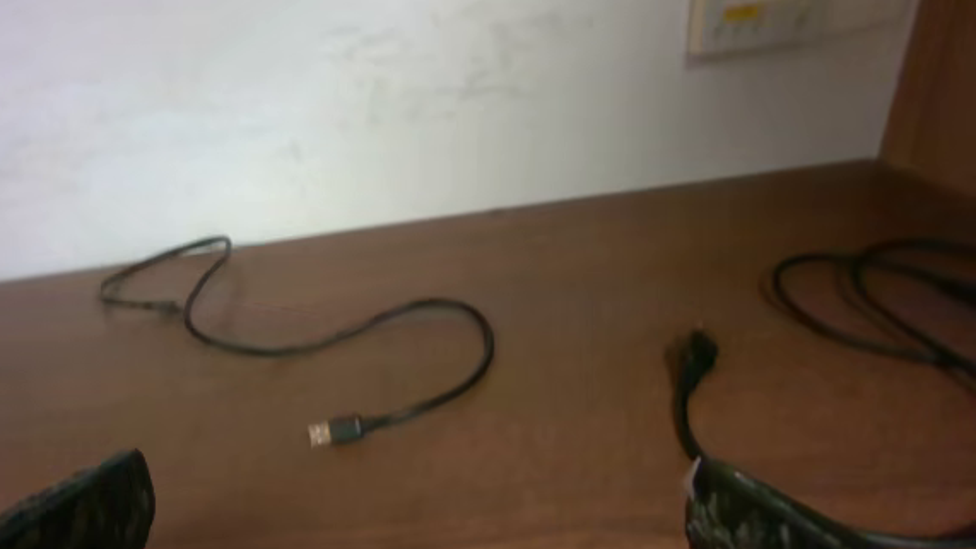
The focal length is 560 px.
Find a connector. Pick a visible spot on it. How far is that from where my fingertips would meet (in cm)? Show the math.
Where the fingertips would meet: pixel (422, 482), depth ~ 9.5 cm
Connector: pixel (339, 431), depth ~ 34.4 cm
Ahead = object depth - fingertip depth = 34.4 - 9.5 = 24.9 cm
Right of the fingertips ~ -5.2 cm
Down from the fingertips ~ 6.0 cm
Total distance = sqrt(ahead**2 + right**2 + down**2) = sqrt(24.9**2 + (-5.2)**2 + 6.0**2) = 26.1 cm
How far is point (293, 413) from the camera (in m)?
0.374
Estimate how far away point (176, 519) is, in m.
0.308
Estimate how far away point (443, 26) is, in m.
0.537
